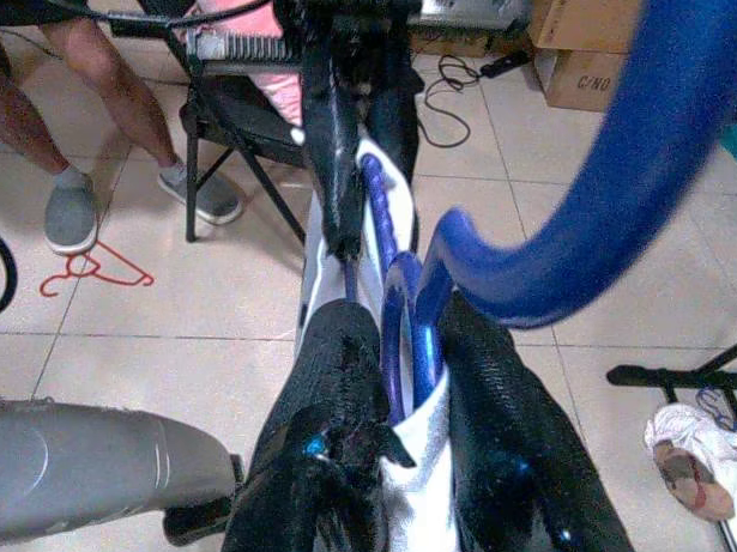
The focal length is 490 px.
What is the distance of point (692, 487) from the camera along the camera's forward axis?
880 mm

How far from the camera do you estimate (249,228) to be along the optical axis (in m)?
1.228

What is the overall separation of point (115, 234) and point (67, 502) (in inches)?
38.94

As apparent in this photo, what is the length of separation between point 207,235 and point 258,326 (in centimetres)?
29.2

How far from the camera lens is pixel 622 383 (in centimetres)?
100.9

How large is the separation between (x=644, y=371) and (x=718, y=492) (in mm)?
240

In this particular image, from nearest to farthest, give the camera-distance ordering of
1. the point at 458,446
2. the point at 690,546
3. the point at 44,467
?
the point at 458,446 < the point at 44,467 < the point at 690,546

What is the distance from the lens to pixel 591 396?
1.002m

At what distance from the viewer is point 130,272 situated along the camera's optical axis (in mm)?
1123

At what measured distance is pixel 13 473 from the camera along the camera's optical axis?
0.951 ft

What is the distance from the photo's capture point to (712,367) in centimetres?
96.9

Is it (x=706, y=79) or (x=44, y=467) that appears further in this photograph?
(x=44, y=467)

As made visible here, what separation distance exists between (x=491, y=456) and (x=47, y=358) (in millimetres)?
1157

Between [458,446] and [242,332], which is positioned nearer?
[458,446]

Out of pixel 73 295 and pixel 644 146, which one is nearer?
pixel 644 146

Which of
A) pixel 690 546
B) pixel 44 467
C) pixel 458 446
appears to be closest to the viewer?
pixel 458 446

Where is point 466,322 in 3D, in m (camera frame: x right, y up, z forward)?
(0.015, -0.007, 0.073)

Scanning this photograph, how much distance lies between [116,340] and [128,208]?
382 millimetres

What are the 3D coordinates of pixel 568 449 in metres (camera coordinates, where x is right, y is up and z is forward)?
(0.027, -0.023, 0.065)

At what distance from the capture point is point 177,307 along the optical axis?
1.079 metres

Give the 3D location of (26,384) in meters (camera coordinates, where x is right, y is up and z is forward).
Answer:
(-0.676, -0.216, 0.956)

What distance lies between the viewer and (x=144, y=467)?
396 mm

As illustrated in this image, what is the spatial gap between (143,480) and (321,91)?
1.200 feet
